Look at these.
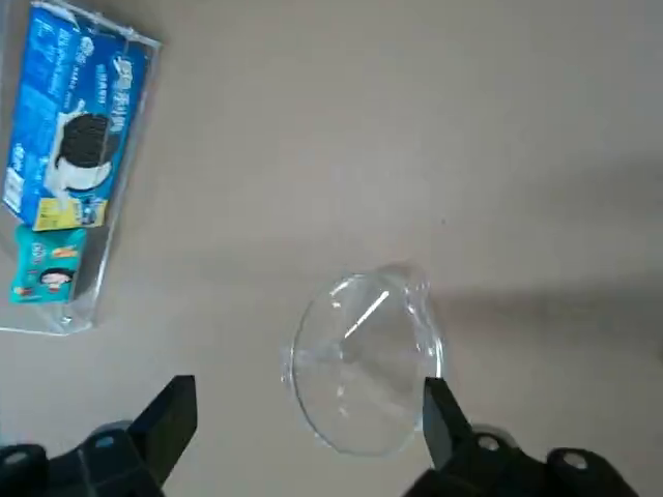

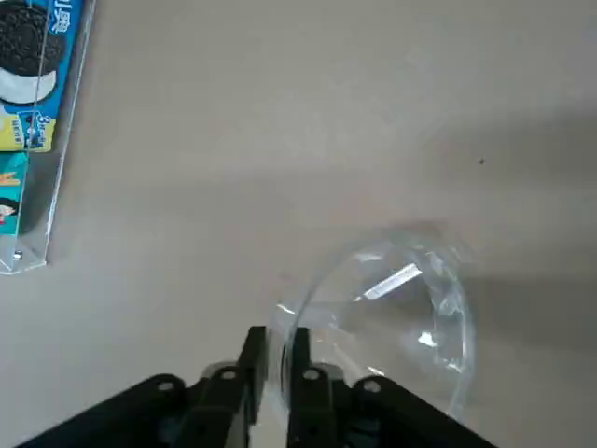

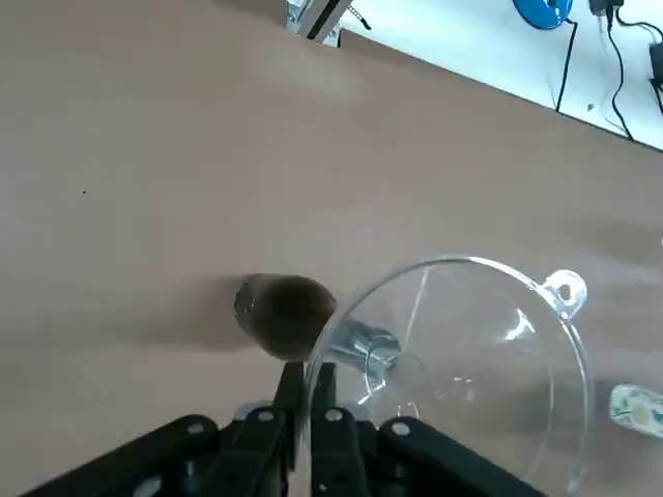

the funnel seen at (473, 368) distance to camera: 7.8 inches
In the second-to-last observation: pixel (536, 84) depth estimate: 6.5 inches
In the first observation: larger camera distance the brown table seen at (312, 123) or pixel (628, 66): the brown table seen at (312, 123)
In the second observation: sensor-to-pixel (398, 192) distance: 8.0 inches
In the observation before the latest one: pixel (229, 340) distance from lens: 11.1 inches
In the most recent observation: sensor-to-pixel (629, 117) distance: 31.9 inches
